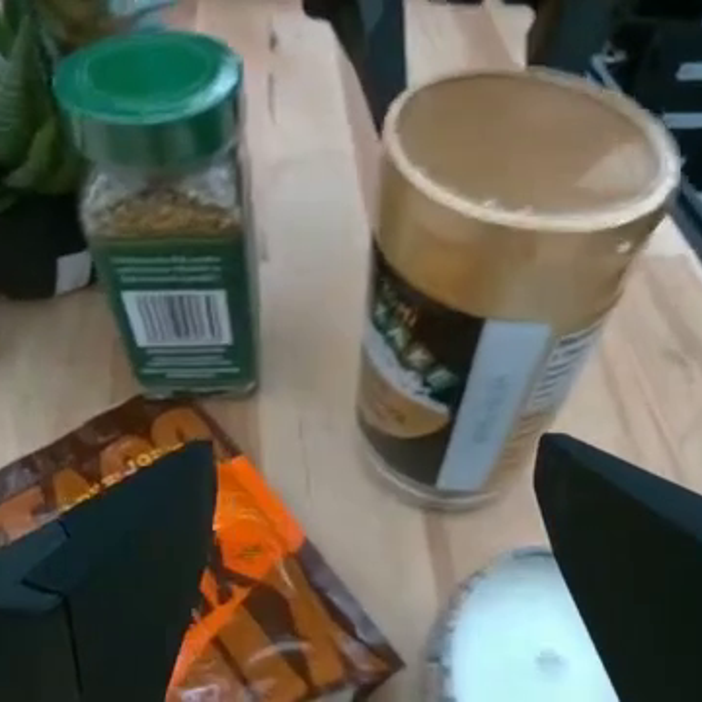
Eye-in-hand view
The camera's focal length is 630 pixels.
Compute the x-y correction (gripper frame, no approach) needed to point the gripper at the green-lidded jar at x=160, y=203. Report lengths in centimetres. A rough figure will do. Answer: 5 to the left, then 4 up
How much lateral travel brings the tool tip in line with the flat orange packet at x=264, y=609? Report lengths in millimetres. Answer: 25 to the left
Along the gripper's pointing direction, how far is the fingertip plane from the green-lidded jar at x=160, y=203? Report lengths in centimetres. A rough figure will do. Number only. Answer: 6
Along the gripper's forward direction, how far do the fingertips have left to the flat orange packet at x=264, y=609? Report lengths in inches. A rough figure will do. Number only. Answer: 1
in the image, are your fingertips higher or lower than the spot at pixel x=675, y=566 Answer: higher
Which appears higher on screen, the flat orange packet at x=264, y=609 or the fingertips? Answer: the fingertips
